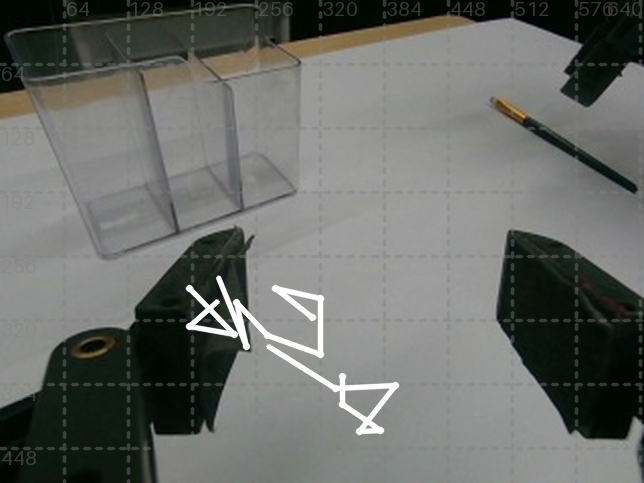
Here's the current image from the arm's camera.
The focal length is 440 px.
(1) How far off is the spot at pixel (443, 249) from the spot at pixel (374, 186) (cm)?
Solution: Around 9.3 centimetres
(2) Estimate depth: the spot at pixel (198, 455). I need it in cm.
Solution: Around 21.6 centimetres
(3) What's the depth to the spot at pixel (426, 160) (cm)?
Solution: Around 43.1 centimetres
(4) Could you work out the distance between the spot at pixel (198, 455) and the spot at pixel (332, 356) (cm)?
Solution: Around 8.9 centimetres
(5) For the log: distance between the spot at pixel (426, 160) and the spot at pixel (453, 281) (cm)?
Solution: Around 16.1 centimetres
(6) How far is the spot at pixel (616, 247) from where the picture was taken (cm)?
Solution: Around 34.4 centimetres
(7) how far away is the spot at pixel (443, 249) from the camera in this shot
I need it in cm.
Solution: Around 33.7 centimetres
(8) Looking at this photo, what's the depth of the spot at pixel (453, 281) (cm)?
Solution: Around 31.2 centimetres
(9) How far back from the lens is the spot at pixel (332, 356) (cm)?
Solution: Around 26.3 centimetres
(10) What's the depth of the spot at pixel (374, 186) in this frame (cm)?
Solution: Around 39.5 centimetres
